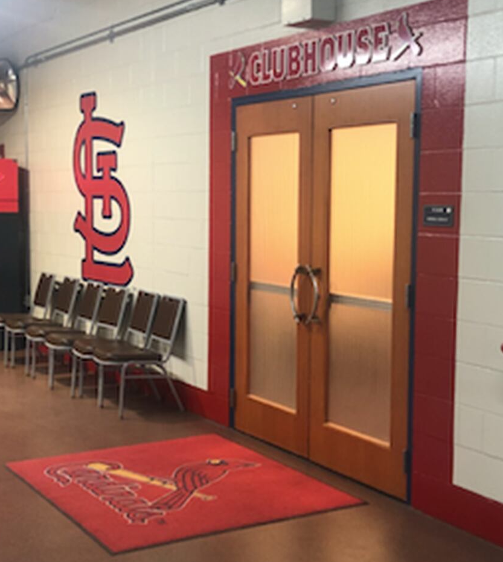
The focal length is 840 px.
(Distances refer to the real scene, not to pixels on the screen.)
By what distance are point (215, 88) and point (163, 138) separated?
2.59ft

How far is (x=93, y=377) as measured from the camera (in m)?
7.04

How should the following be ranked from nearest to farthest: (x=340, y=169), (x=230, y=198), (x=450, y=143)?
(x=450, y=143), (x=340, y=169), (x=230, y=198)

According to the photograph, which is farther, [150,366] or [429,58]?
[150,366]

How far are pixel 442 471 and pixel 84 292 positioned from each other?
3990 millimetres

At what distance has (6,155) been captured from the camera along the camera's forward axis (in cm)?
892

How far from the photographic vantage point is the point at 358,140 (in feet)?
14.0

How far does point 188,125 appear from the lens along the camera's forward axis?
5.71m

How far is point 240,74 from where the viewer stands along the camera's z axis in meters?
5.10

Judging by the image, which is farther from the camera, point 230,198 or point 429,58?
point 230,198

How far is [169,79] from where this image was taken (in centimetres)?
587

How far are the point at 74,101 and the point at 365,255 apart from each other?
3.94m

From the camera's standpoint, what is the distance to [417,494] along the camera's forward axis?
404cm

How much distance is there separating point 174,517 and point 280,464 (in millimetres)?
924

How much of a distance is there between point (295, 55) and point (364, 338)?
64.0 inches

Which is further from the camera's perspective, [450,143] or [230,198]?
[230,198]

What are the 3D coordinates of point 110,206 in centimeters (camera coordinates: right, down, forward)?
(-114, -60, 681)

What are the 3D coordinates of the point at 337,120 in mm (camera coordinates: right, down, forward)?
(452, -840, 4351)

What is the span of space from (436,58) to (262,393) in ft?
7.64

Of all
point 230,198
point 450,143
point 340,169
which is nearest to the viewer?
point 450,143

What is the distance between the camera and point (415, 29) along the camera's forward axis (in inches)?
152

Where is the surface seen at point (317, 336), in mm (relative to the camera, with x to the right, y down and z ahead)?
(365, 304, 4624)

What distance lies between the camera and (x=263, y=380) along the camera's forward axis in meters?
5.14
